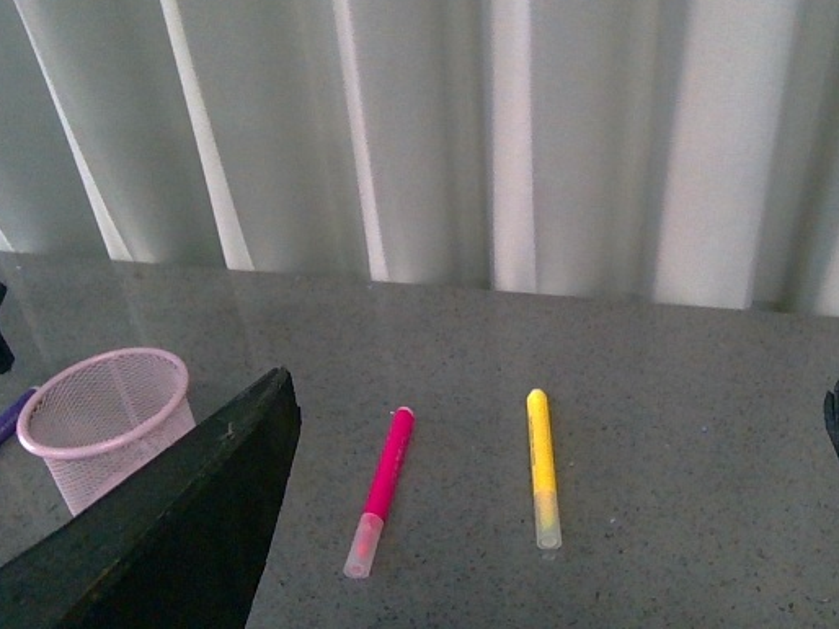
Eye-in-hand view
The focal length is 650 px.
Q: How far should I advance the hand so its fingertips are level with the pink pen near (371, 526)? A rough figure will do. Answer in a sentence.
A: Counting only the direction the gripper points, the pink pen near (371, 526) is ahead of the jaw tips by 19 centimetres.
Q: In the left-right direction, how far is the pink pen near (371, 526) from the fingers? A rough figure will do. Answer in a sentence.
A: Seen from the wrist camera, the pink pen near (371, 526) is offset from the fingertips by 9 centimetres left.
